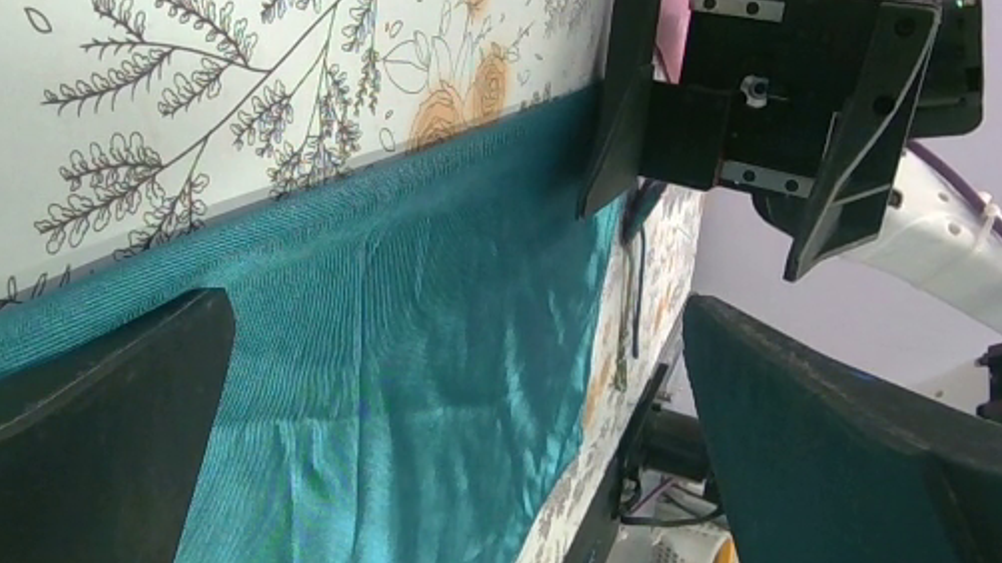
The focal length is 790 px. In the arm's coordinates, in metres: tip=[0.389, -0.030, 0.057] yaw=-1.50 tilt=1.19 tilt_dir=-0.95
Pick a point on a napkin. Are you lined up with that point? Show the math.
Napkin: at (396, 390)
Going straight down, the gripper lands at: (273, 268)
Gap right in the picture ≈ 0.054 m
Gap up in the picture ≈ -0.063 m
Picture right, in the arm's axes = (cos(yaw), sin(yaw)) = (cos(-1.50), sin(-1.50)) = (0.071, -0.997)
Picture up, in the arm's axes = (-sin(yaw), cos(yaw)) = (0.997, 0.071)
Move = gap right * picture right + gap up * picture up = 0.054 * (0.071, -0.997) + (-0.063) * (0.997, 0.071) = (-0.059, -0.058) m
Target = tip + move = (0.389, -0.030) + (-0.059, -0.058) = (0.330, -0.088) m
Length of the move = sqrt((-0.059)^2 + (-0.058)^2) = 0.083 m
Lined up (within 0.02 m)? 0.083 >= 0.02, so no
